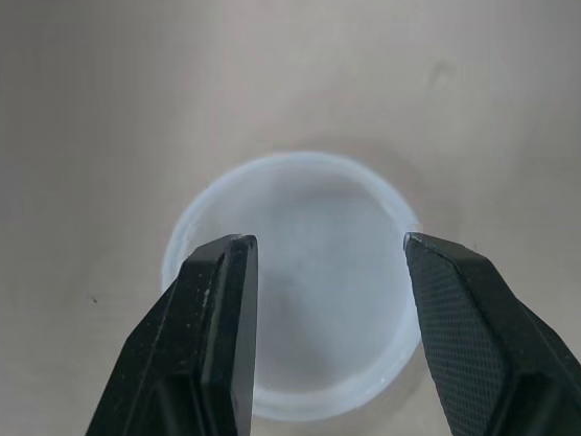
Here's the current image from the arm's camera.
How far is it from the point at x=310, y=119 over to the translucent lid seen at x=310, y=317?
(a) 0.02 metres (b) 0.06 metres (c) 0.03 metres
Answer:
(b) 0.06 metres
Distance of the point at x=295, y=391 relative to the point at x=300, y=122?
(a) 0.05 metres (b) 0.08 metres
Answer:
(b) 0.08 metres
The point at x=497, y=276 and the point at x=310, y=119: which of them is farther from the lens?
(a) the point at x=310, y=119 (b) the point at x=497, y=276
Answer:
(a) the point at x=310, y=119
